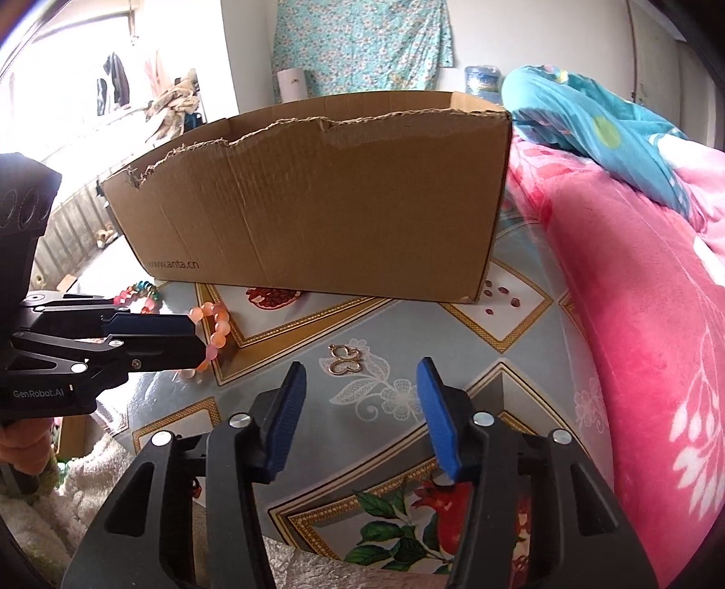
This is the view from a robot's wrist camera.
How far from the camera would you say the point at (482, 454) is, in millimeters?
65 millimeters
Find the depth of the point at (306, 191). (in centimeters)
13.2 centimeters
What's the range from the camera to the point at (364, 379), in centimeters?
13.8 centimeters
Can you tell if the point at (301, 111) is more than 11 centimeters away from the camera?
yes
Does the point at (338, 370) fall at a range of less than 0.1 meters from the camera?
no
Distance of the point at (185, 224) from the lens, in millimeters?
163 millimeters
